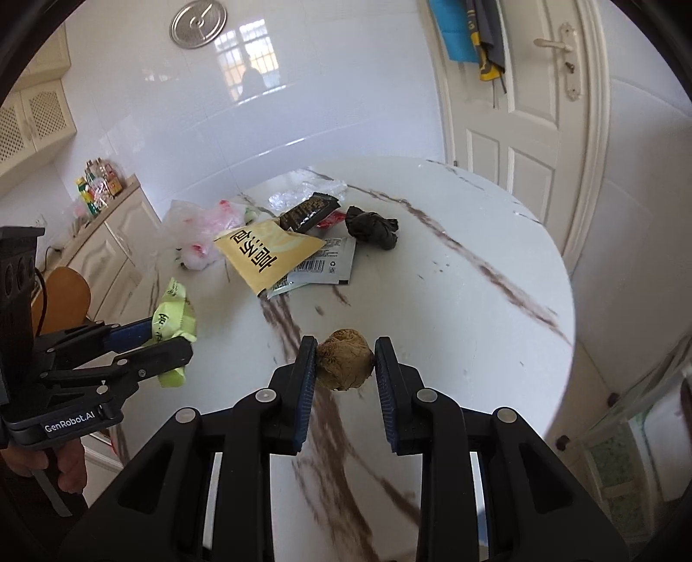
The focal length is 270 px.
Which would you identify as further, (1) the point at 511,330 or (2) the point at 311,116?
(2) the point at 311,116

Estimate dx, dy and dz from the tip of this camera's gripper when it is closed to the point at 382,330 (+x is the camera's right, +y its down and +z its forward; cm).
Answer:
(2.4, -0.3, 4.5)

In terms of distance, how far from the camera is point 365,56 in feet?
2.948

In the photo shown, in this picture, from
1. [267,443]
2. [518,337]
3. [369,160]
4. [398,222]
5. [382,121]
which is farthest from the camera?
[382,121]

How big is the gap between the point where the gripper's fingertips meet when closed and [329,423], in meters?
0.047

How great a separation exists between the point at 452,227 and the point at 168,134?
4.397 feet

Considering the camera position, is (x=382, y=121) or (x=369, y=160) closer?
(x=369, y=160)

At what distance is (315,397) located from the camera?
151 mm

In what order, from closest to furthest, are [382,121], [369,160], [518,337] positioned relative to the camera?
[518,337], [369,160], [382,121]

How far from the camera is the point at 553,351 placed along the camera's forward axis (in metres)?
0.125

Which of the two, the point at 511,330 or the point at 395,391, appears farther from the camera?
the point at 511,330

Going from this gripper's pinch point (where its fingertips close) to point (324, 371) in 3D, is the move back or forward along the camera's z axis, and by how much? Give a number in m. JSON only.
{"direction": "back", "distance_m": 0.024}

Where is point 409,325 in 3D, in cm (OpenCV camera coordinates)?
(4.3, 3.0, 17.2)

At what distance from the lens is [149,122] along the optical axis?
857 mm

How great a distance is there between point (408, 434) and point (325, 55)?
1316 mm

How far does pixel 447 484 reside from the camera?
0.043m

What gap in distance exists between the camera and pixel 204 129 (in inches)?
38.43

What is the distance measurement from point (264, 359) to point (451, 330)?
0.427 ft

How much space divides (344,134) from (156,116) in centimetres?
94.2

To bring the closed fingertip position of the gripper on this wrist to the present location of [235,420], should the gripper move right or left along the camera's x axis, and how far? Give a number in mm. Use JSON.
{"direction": "left", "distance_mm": 31}

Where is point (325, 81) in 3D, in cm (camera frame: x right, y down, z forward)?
(-8.4, -89.2, 95.7)

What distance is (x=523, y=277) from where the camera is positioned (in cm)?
17.2

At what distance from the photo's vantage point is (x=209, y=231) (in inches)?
11.29

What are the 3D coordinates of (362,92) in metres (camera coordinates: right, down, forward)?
(0.081, -0.868, 1.019)

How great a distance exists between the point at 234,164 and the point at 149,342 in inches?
48.32

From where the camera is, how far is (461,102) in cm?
91.3

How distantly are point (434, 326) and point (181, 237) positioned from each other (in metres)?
0.304
